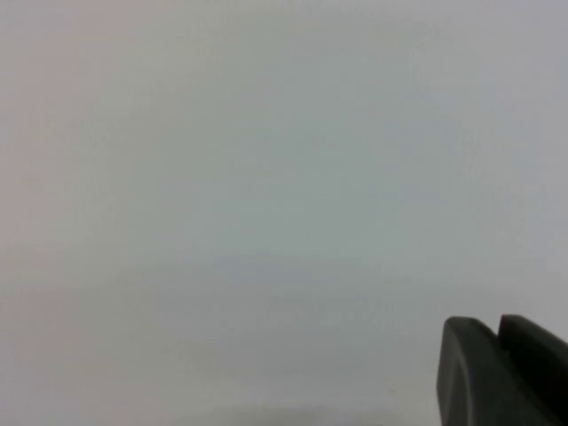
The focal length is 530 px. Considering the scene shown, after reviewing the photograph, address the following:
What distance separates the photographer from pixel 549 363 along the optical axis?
92 mm

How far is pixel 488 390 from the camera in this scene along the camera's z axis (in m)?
0.082

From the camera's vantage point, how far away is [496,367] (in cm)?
8.8

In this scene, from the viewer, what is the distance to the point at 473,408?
79mm

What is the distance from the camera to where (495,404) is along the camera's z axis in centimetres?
7.8

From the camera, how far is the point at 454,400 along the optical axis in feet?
0.334

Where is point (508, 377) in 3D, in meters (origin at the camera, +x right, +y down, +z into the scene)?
(0.036, 0.025, 0.085)

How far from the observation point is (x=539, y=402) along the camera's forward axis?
0.260 ft

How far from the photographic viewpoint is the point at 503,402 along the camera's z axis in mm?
78

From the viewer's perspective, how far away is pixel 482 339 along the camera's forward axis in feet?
0.322
